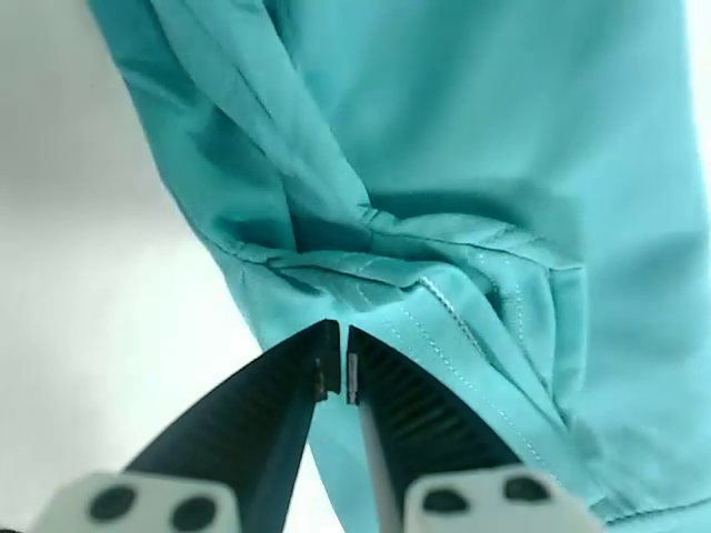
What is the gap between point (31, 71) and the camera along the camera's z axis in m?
0.13

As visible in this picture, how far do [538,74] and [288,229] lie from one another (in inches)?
2.90

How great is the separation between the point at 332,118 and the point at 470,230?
0.05m

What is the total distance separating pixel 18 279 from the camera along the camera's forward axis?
0.15 meters

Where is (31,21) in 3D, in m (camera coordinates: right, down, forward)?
(-0.078, -0.059, 0.124)

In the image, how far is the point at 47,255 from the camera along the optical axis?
0.15 metres

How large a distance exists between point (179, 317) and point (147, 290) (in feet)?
0.04

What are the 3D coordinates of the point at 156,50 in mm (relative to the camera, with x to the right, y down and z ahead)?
(-46, -50, 121)

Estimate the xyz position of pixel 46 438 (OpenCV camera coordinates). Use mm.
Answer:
(-109, 64, 181)

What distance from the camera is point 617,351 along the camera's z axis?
0.492 feet

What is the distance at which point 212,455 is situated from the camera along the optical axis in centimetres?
8.5

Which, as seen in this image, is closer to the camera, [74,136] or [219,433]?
[219,433]

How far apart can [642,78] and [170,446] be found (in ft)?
0.43

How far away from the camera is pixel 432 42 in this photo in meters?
0.12

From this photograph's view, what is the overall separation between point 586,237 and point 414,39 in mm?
70

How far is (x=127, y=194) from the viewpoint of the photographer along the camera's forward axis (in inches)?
5.63

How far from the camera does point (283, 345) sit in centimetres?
12.1

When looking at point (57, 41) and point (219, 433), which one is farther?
point (57, 41)

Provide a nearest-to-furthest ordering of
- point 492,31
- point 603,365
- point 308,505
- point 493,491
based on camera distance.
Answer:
point 493,491, point 492,31, point 603,365, point 308,505

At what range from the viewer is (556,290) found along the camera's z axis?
0.14 metres

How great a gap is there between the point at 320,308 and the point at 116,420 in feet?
0.31

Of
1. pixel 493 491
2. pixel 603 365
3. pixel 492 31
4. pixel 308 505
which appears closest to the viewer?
pixel 493 491

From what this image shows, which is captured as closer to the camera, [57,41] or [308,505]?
[57,41]
